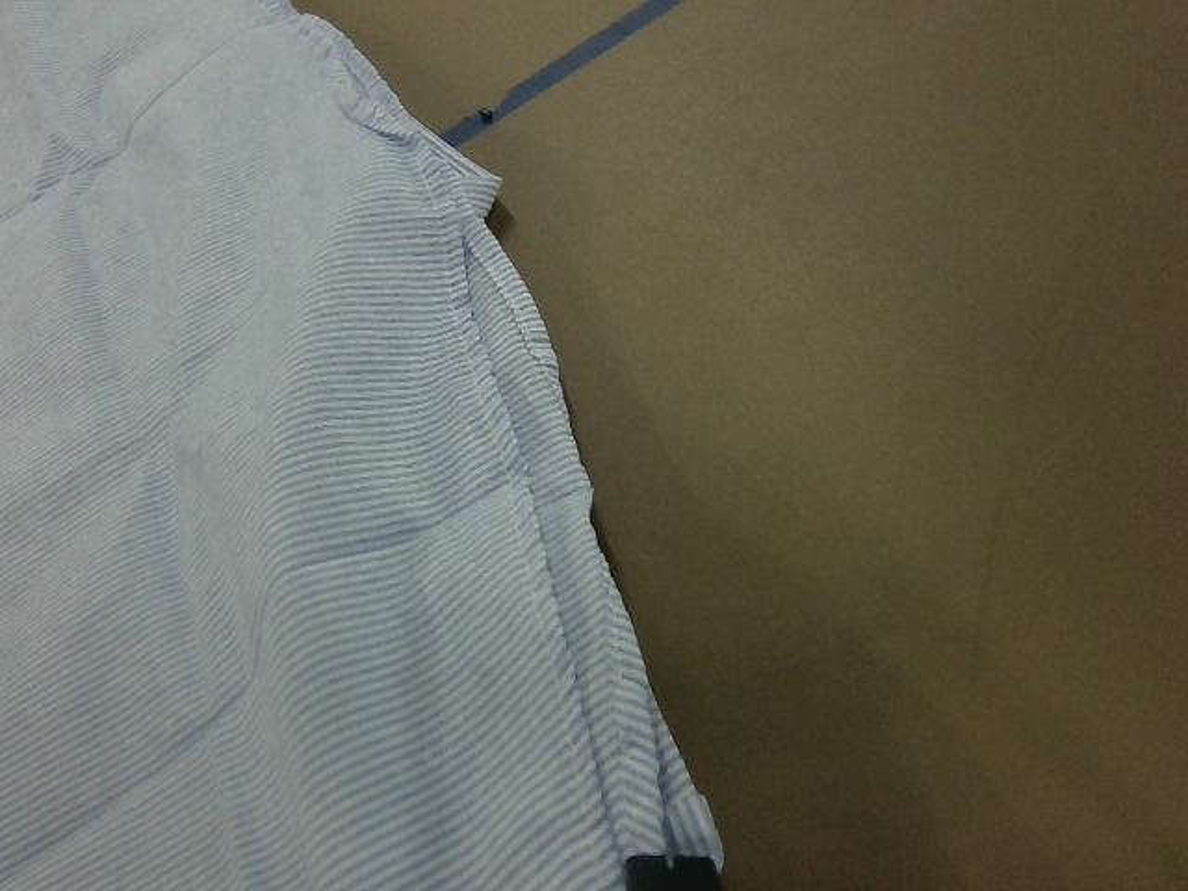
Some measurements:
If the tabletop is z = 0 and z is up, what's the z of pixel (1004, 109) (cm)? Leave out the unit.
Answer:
0.0
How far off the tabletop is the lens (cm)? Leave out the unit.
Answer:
21.4
